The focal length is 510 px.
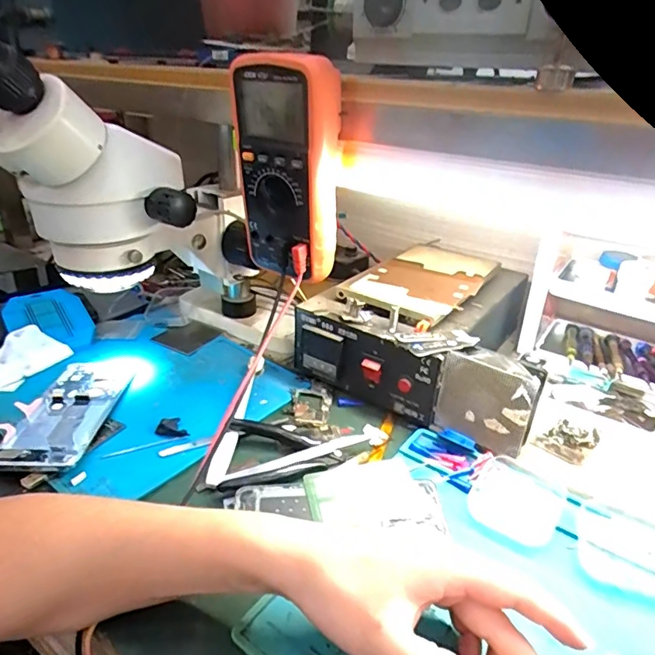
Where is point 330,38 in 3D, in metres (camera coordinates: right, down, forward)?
(0.003, -0.283, 0.495)

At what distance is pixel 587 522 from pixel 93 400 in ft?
1.484

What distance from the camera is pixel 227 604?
325 mm

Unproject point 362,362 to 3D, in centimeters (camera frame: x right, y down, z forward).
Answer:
(3.4, 3.4, 49.2)

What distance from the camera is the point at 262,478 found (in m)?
0.415

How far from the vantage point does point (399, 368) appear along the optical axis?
0.478 meters

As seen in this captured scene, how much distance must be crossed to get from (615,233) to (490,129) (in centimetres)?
19.6

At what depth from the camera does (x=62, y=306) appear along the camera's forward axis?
635 mm

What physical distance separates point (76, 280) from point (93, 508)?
0.236m

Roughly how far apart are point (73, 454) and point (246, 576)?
0.766 feet

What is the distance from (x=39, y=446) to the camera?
1.418 feet

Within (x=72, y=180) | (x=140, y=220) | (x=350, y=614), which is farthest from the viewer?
(x=140, y=220)

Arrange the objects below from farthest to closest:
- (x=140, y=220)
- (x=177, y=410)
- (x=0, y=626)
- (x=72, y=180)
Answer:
(x=177, y=410)
(x=140, y=220)
(x=72, y=180)
(x=0, y=626)

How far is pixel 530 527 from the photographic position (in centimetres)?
37.7

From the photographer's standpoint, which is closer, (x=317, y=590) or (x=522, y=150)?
(x=317, y=590)

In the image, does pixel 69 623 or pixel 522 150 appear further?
pixel 522 150

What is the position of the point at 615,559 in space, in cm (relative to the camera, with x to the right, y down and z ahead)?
(20.3, 16.3, 35.6)

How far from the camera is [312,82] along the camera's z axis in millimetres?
368

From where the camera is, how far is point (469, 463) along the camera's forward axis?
43.5 cm

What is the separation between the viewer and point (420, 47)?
0.376 meters

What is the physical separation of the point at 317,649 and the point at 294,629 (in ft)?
0.060

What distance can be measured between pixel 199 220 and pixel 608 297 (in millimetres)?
472

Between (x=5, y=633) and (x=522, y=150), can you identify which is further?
(x=522, y=150)
